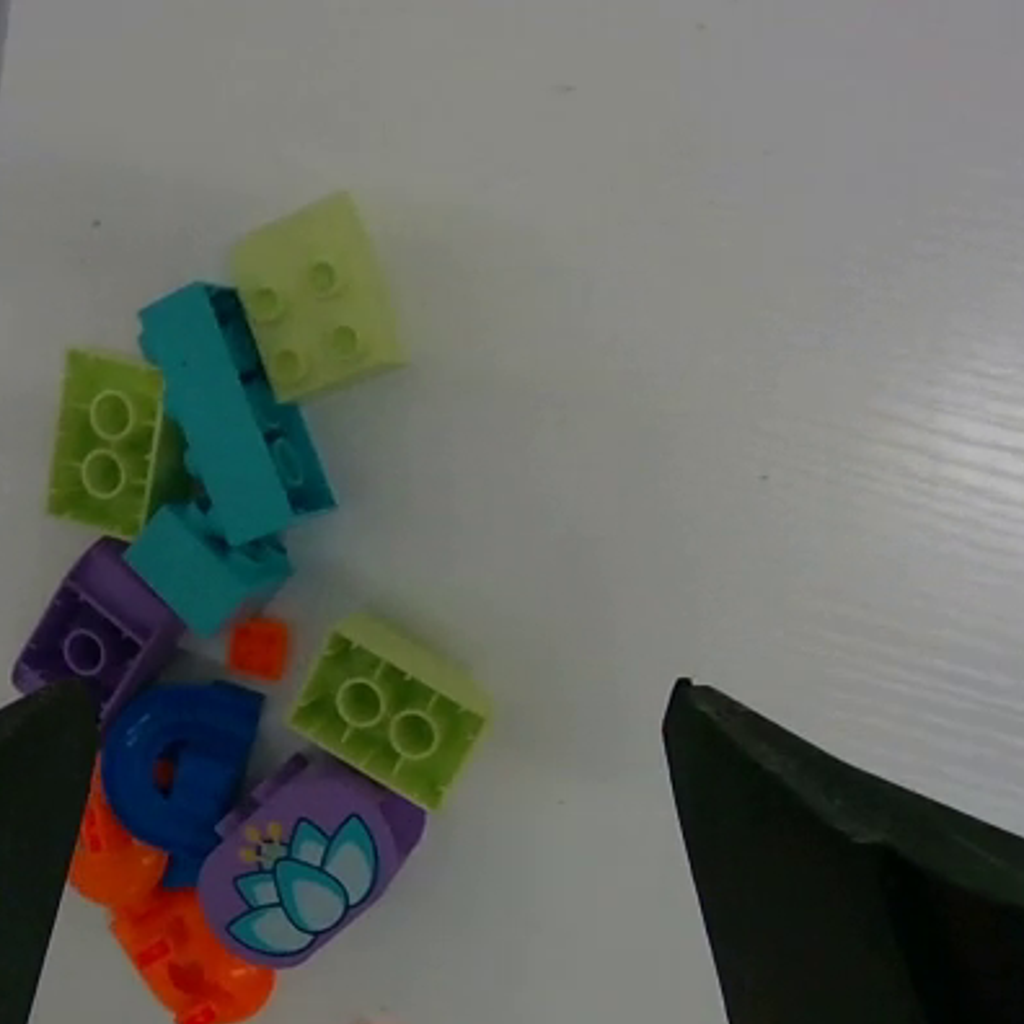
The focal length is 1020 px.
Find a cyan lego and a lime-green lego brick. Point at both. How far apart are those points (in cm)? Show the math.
Cyan lego: at (252, 458), depth ≈ 24.7 cm
Lime-green lego brick: at (303, 272), depth ≈ 24.7 cm
Difference across the image ≈ 4.7 cm
Depth difference = 24.7 − 24.7 = 0.0 cm
Straight-line distance = √(difference across the image² + depth difference²) = √(4.7² + 0.0²) = 4.7 cm
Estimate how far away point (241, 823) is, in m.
0.268
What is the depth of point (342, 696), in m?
0.262
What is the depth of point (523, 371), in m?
0.257
